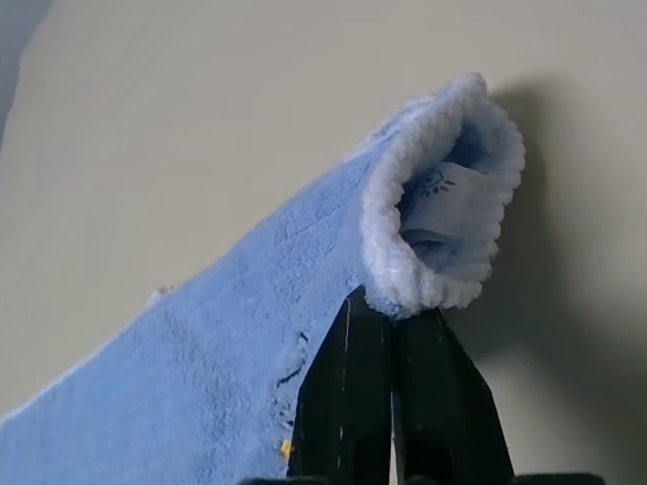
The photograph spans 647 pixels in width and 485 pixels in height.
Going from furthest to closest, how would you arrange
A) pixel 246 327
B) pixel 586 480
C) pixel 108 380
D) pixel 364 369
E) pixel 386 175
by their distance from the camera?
pixel 108 380 > pixel 246 327 > pixel 386 175 > pixel 364 369 > pixel 586 480

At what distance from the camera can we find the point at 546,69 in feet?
0.537

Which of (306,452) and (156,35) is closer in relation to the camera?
(306,452)

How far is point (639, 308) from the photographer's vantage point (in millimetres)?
123

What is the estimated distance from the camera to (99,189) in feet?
1.546

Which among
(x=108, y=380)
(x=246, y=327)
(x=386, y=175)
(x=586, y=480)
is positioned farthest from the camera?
(x=108, y=380)

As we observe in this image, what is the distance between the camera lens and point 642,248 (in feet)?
0.418

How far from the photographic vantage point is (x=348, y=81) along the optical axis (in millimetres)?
238

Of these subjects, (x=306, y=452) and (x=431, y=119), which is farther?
(x=431, y=119)

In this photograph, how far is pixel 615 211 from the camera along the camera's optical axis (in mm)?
135

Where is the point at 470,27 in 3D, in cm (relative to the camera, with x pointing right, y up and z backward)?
(5.4, 7.9, -19.3)

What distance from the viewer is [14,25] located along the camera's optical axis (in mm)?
1253

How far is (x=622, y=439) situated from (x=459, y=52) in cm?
13.9

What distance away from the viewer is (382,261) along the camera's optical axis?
0.109m

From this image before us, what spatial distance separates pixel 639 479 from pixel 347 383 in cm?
7.6

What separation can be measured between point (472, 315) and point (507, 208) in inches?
1.34

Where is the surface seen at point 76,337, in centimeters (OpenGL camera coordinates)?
(-19.0, -7.4, -40.5)

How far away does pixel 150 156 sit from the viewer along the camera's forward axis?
1.306 feet

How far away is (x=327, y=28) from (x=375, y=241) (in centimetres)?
18.7

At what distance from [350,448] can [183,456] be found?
16.4 cm

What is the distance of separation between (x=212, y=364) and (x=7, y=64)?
145.1 cm

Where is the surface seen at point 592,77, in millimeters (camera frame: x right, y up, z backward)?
(78, 47, -151)

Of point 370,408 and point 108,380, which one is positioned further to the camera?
point 108,380
